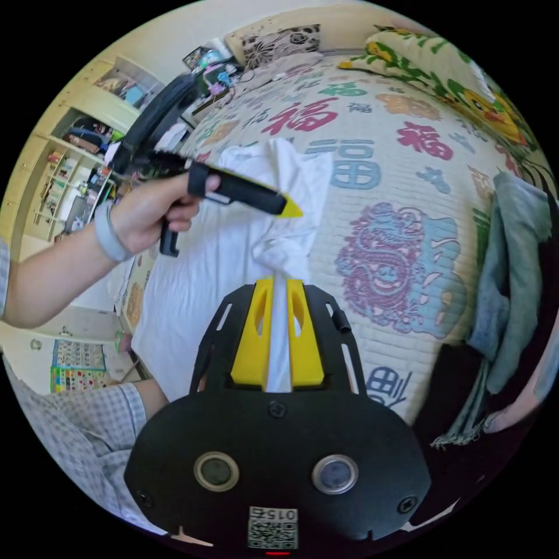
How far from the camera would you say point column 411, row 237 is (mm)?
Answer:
about 167 mm
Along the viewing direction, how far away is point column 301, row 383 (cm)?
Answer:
about 5.8 cm
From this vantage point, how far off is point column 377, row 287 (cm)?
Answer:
about 17.7 cm
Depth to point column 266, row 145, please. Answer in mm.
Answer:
about 309 mm
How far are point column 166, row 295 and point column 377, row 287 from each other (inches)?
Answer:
about 17.8 in
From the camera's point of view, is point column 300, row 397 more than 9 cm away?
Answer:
no
